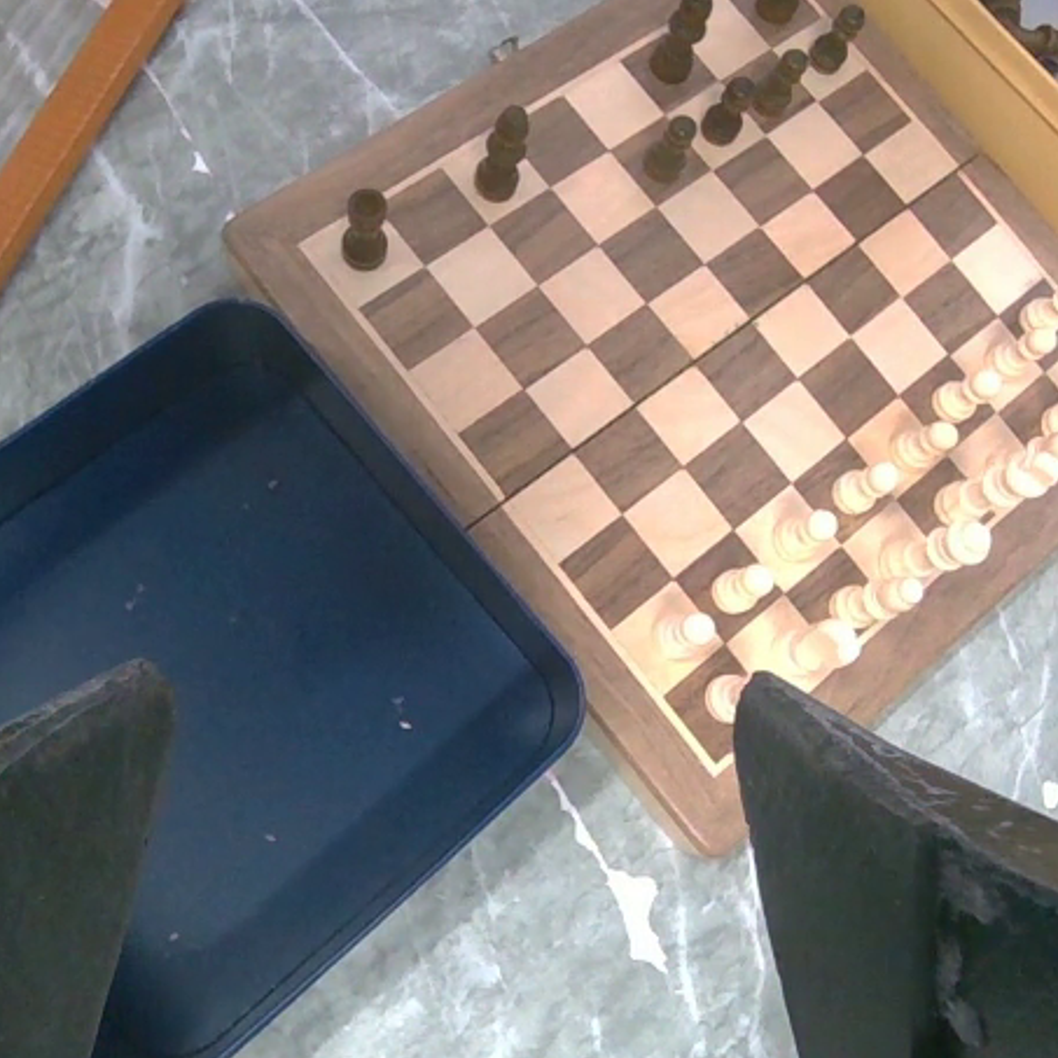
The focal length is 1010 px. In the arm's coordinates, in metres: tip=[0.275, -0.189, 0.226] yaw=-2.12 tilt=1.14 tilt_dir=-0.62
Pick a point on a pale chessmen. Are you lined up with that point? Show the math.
Pale chessmen: at (963, 545)
Where the gripper would land if lowered straight down: (372, 760)
Error right in the picture ≈ 0.193 m
Error up in the picture ≈ 0.072 m
Picture right, in the arm's axes = (cos(yaw), sin(yaw)) = (cos(-2.12), sin(-2.12)) = (-0.522, -0.853)
Picture up, in the arm's axes = (-sin(yaw), cos(yaw)) = (0.853, -0.522)
Move = error right × picture right + error up × picture up = 0.193 × (-0.522, -0.853) + 0.072 × (0.853, -0.522) = (-0.039, -0.202) m
Goal = tip + move = (0.275, -0.189) + (-0.039, -0.202) = (0.236, -0.391) m
Distance to move = √((-0.039)² + (-0.202)²) = 0.206 m
Lined up (within 0.02 m)? 0.206 ≥ 0.02, so no
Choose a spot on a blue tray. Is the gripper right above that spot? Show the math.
Blue tray: at (204, 603)
Where the gripper would land if lowered straight down: (372, 760)
Error right in the picture ≈ -0.062 m
Error up in the picture ≈ 0.053 m
Picture right, in the arm's axes = (cos(yaw), sin(yaw)) = (cos(-2.12), sin(-2.12)) = (-0.522, -0.853)
Picture up, in the arm's axes = (-sin(yaw), cos(yaw)) = (0.853, -0.522)
Move = error right × picture right + error up × picture up = -0.062 × (-0.522, -0.853) + 0.053 × (0.853, -0.522) = (0.078, 0.025) m
Goal = tip + move = (0.275, -0.189) + (0.078, 0.025) = (0.353, -0.164) m
Distance to move = √(0.078² + 0.025²) = 0.082 m
Lined up (within 0.02 m)? 0.082 ≥ 0.02, so no
